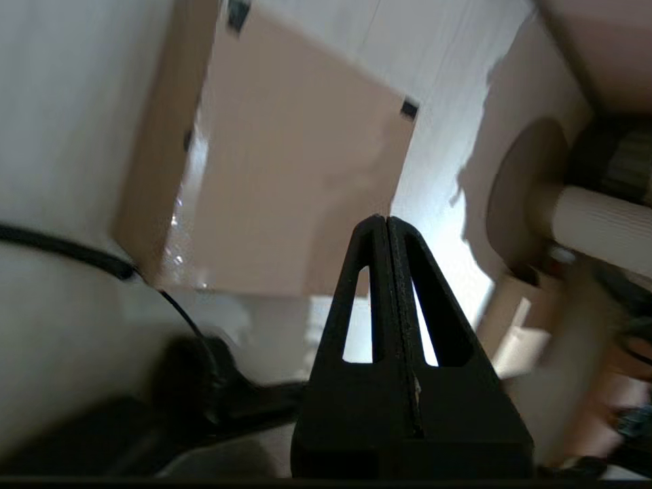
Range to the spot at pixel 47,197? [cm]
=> About 46.2 centimeters
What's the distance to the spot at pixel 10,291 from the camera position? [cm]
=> About 47.1 centimeters
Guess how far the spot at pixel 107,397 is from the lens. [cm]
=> About 59.1 centimeters
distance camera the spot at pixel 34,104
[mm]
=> About 429 millimeters
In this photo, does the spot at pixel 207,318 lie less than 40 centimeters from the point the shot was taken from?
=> No
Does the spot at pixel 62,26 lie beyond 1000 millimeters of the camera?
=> No
